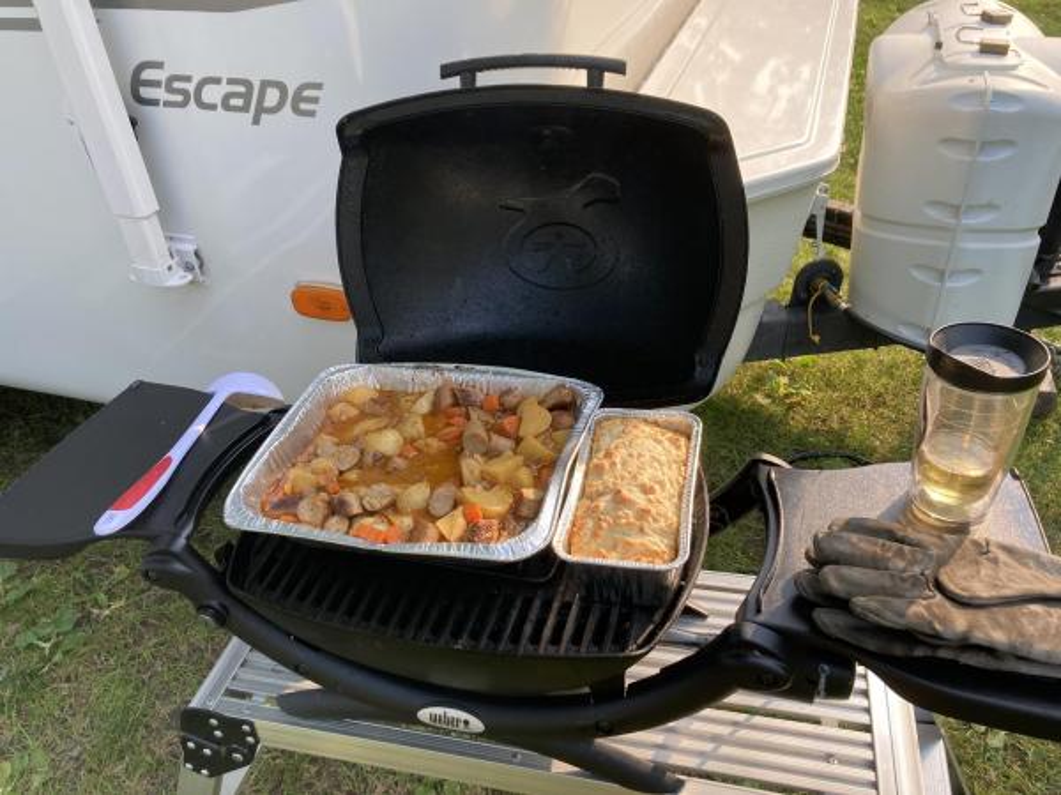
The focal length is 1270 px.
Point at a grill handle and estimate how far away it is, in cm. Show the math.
Position in the image: (533, 62)
Endpoints: (439, 68), (625, 66)
Apparent size = √((625 - 439)² + (68 - 66)²) = 186 px
True size ≈ 17.7 cm
Depth = focal length · true size / apparent size = 1270 · 17.7 / 186 = 120.9 cm
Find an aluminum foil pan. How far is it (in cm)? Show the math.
Position in the image: (409, 382)
Endpoints: (246, 467), (582, 435)
Apparent size = √((582 - 246)² + (467 - 435)²) = 338 px
True size ≈ 33.1 cm
Depth = focal length · true size / apparent size = 1270 · 33.1 / 338 = 124.4 cm
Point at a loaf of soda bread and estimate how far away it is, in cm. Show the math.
Position in the image: (632, 493)
Endpoints: (616, 559), (648, 421)
Apparent size = √((648 - 616)² + (559 - 421)²) = 142 px
True size ≈ 13.0 cm
Depth = focal length · true size / apparent size = 1270 · 13.0 / 142 = 116.3 cm
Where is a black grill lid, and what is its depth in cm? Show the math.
Position in the image: (545, 234)
Endpoints: (340, 202), (743, 269)
Apparent size = √((743 - 340)² + (269 - 202)²) = 409 px
True size ≈ 41.8 cm
Depth = focal length · true size / apparent size = 1270 · 41.8 / 409 = 129.8 cm
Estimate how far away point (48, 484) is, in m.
1.218
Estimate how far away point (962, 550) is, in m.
1.067
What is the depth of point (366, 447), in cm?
123.4
